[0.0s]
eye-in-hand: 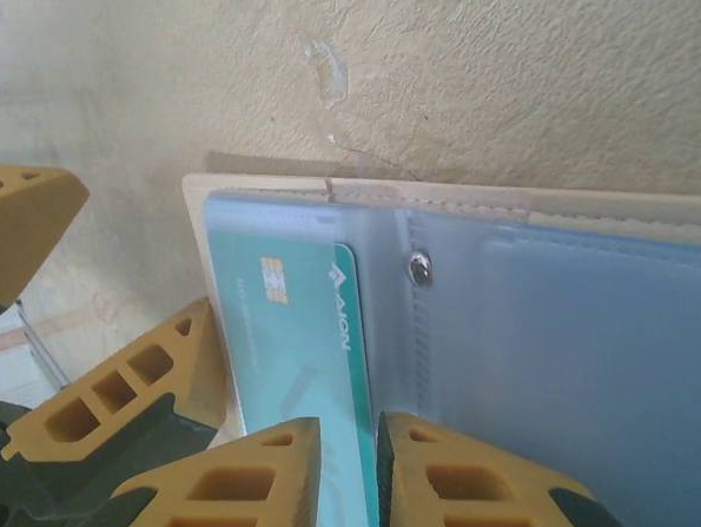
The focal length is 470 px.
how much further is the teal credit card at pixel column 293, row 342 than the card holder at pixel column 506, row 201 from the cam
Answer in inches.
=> By about 1.4 in.
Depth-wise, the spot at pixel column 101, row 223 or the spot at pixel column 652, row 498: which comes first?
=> the spot at pixel column 652, row 498
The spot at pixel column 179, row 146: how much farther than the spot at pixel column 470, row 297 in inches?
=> My estimate is 2.8 in.
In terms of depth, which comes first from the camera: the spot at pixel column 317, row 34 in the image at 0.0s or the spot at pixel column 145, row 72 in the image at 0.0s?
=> The spot at pixel column 317, row 34 in the image at 0.0s is the nearer one.
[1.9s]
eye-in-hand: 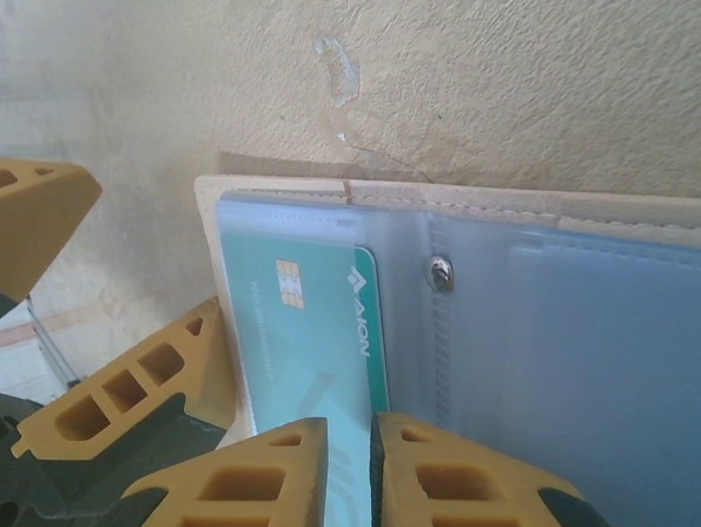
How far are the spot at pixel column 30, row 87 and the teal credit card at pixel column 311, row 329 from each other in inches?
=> Around 11.1 in.
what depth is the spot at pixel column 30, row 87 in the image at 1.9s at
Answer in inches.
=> Looks like 11.1 in.
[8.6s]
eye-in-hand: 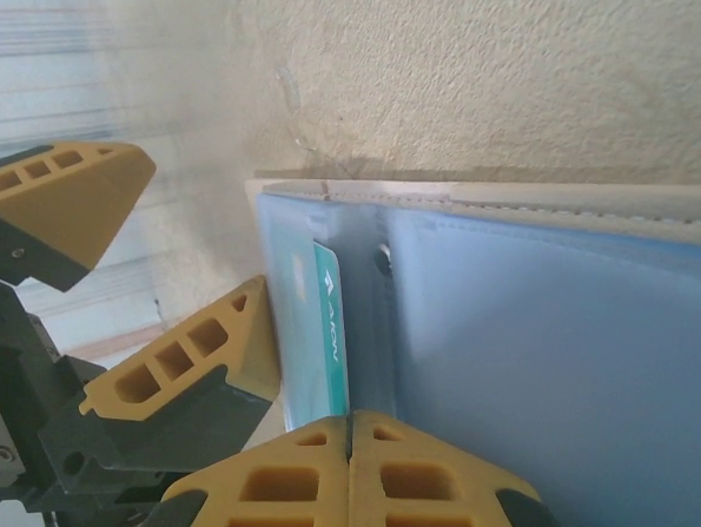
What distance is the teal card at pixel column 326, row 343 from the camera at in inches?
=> It's roughly 4.5 in from the lens.
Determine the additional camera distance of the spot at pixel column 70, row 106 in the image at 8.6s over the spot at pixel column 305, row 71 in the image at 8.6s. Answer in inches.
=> 19.3 in.
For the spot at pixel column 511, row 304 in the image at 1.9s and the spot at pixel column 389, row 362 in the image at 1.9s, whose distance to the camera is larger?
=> The more distant is the spot at pixel column 389, row 362 in the image at 1.9s.
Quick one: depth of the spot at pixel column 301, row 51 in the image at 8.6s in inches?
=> Maybe 4.3 in.
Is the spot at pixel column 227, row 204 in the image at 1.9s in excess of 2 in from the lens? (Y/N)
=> Y
